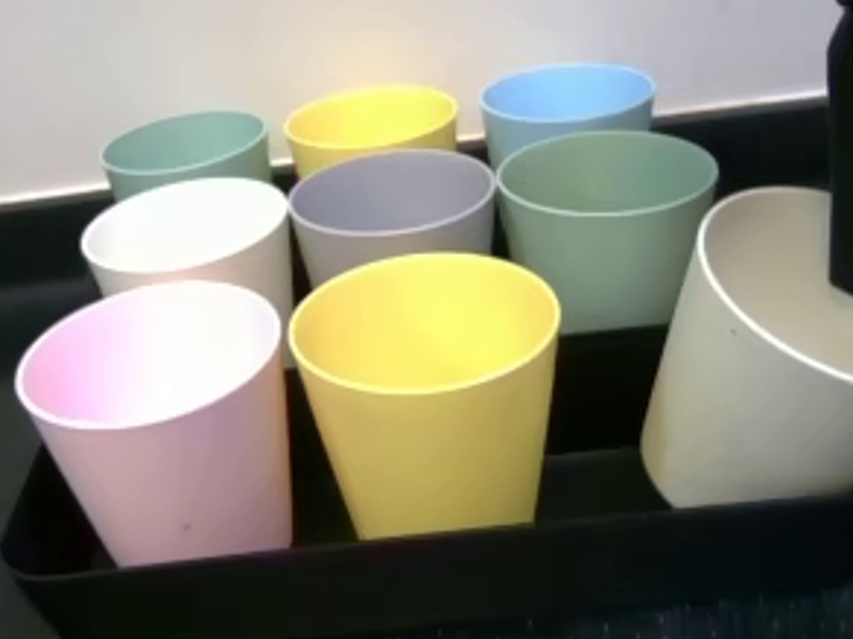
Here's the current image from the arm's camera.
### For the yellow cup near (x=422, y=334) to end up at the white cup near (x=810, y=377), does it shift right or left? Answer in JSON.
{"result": "right"}

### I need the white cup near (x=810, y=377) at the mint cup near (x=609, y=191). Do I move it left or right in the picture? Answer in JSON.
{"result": "left"}

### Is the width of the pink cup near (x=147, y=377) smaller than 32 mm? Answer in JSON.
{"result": false}

